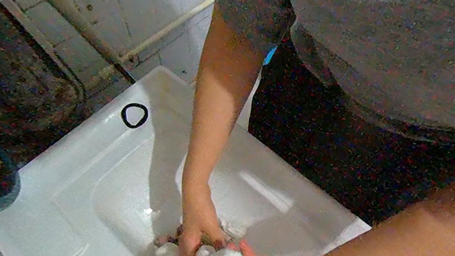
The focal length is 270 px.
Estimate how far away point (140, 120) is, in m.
0.53
